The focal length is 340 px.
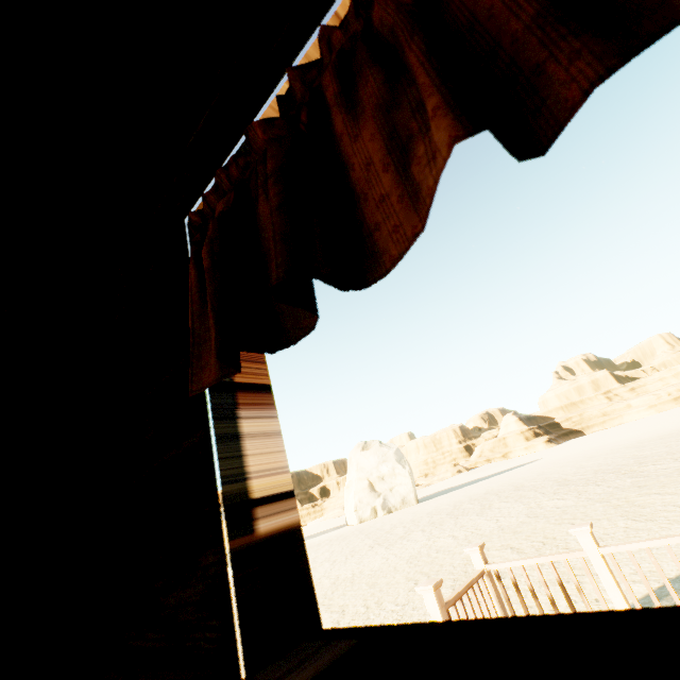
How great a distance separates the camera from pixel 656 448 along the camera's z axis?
1534cm

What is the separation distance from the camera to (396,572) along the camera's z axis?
8266mm

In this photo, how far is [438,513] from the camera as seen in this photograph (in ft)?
58.5

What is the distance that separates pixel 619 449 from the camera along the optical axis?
66.0 ft

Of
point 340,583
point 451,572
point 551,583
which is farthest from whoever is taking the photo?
point 340,583

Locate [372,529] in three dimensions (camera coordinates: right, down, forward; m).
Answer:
(1.99, 11.62, 20.83)

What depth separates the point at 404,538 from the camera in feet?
43.5

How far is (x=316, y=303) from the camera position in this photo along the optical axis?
1.97 ft

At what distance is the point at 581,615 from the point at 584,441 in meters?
60.1

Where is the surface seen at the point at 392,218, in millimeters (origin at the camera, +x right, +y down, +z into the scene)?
(81, -187, 523)

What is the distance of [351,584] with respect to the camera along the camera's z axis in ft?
27.8

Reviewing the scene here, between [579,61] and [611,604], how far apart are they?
5382 mm

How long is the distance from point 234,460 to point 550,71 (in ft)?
2.83

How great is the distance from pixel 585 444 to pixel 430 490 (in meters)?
22.3

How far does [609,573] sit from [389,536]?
14.4 meters

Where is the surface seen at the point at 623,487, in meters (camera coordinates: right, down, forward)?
(7.94, 4.13, 9.53)

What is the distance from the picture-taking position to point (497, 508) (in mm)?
13078

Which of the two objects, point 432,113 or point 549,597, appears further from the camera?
point 549,597

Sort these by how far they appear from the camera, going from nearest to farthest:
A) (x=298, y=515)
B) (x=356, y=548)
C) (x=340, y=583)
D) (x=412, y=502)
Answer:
(x=298, y=515) → (x=340, y=583) → (x=356, y=548) → (x=412, y=502)

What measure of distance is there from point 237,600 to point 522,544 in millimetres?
8514

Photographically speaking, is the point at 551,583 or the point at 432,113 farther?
the point at 551,583

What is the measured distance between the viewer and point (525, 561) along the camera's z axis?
314cm

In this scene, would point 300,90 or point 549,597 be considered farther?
point 549,597
